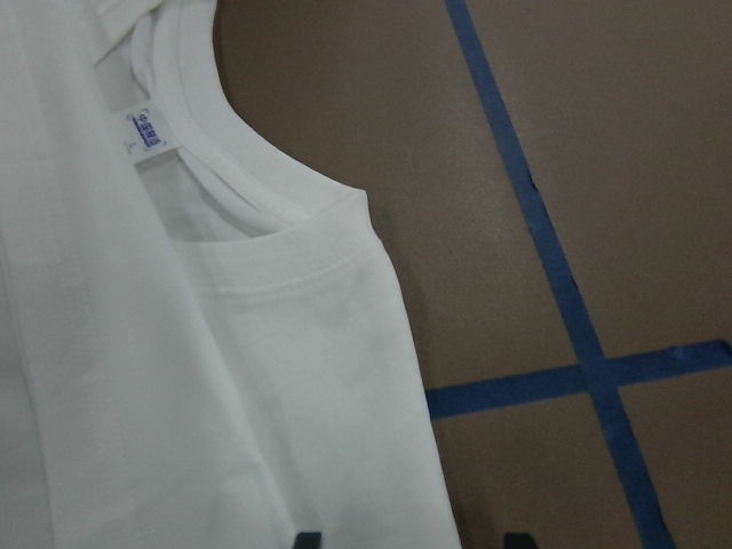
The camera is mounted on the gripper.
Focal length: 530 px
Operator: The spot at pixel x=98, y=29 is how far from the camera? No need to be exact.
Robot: 0.25 m
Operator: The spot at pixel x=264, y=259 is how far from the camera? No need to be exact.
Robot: 0.19 m
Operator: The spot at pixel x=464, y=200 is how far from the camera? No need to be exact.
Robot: 0.21 m
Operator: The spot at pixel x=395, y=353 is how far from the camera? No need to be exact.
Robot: 0.18 m
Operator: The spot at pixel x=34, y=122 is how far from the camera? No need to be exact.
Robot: 0.22 m
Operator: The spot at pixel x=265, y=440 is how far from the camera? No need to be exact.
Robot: 0.17 m
